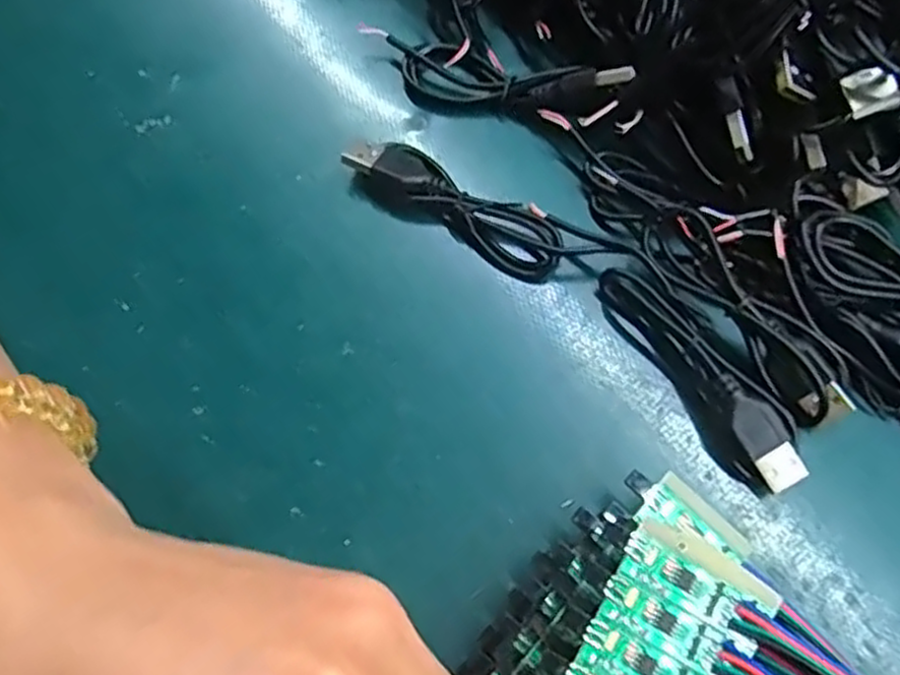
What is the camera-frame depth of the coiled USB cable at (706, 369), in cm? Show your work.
Opposite edges: (606, 269), (793, 486)
True size across the line of sight ≈ 9.1 cm
Apparent size = √((793 - 606)² + (486 - 269)²) = 286 px
Focal length ≈ 750 px
Depth = focal length × true size / apparent size = 750 × 9.1 / 286 = 23.9 cm
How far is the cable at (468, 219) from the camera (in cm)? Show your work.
Opposite edges: (343, 151), (558, 264)
True size across the line of sight ≈ 8.6 cm
Apparent size = √((558 - 343)² + (264 - 151)²) = 243 px
Depth = focal length × true size / apparent size = 750 × 8.6 / 243 = 26.5 cm
